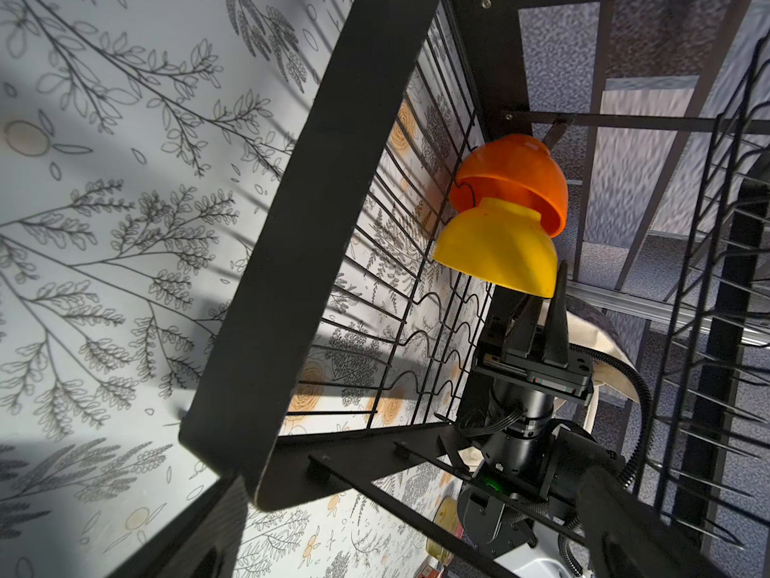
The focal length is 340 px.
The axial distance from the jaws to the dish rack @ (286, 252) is 6.8 cm.
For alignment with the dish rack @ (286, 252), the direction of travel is left.
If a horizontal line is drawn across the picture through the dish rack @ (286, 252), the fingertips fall below it.
